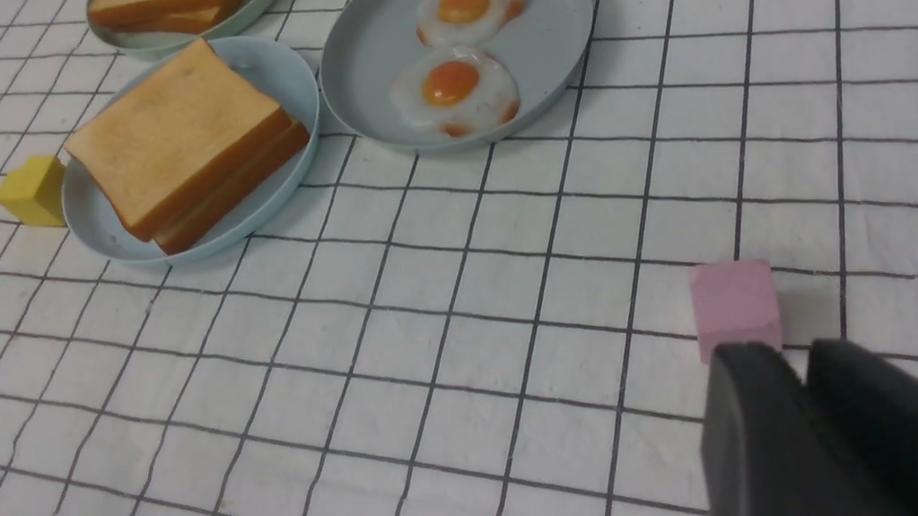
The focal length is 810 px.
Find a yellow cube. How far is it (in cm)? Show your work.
Location: (33, 182)
Opposite edges: (30, 157), (30, 224)
Apparent size = 224 - 157 = 67 px
True size: about 4.6 cm
Depth = focal length * true size / apparent size = 810 * 4.6 / 67 = 55.6 cm
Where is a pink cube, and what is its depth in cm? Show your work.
Location: (731, 285)
Opposite edges: (695, 315), (776, 302)
Apparent size = sqrt((776 - 695)^2 + (315 - 302)^2) = 82 px
True size: about 3.5 cm
Depth = focal length * true size / apparent size = 810 * 3.5 / 82 = 34.6 cm
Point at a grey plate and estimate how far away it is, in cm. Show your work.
Location: (536, 46)
Opposite edges: (320, 71), (591, 19)
Apparent size = sqrt((591 - 320)^2 + (71 - 19)^2) = 276 px
True size: about 18.5 cm
Depth = focal length * true size / apparent size = 810 * 18.5 / 276 = 54.3 cm
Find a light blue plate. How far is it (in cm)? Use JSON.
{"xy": [265, 61], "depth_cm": 59.2}
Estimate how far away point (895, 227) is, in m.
0.40
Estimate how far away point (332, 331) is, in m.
0.46
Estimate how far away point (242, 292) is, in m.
0.49
